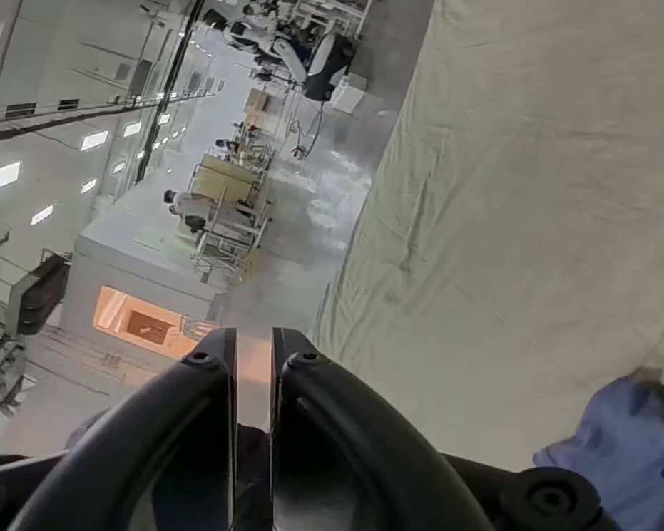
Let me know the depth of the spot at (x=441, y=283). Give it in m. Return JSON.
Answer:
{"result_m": 0.61}
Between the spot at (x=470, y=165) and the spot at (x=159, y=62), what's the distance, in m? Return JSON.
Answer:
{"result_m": 7.24}
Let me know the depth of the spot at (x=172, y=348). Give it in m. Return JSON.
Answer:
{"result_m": 7.22}
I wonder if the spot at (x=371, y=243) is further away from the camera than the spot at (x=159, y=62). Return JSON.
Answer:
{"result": false}
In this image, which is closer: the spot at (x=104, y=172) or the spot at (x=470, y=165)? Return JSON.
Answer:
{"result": "spot at (x=470, y=165)"}
